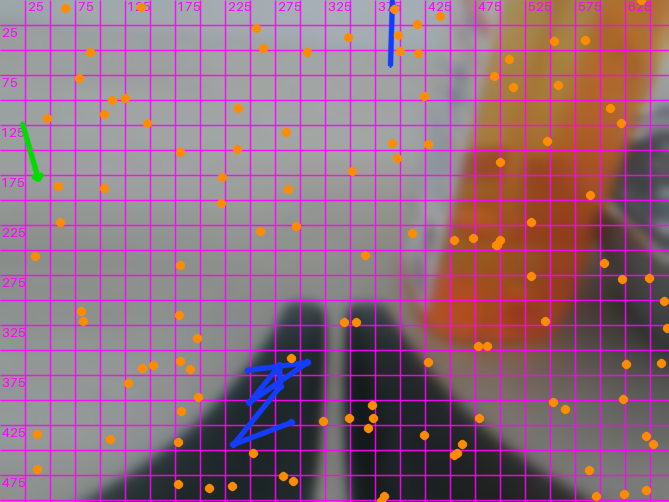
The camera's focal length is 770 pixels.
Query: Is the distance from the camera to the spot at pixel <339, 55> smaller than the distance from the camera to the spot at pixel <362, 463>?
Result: Nope
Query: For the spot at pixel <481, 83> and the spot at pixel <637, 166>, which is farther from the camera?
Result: The spot at pixel <637, 166>
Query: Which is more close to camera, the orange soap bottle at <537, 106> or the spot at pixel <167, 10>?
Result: The orange soap bottle at <537, 106>
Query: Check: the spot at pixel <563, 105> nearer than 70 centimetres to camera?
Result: Yep
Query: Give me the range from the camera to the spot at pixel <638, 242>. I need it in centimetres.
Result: 34.1 centimetres
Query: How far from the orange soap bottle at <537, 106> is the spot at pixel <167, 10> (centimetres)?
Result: 41.3 centimetres
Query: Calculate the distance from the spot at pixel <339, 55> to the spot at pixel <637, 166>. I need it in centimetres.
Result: 31.3 centimetres
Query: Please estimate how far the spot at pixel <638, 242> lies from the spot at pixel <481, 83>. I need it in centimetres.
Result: 10.4 centimetres
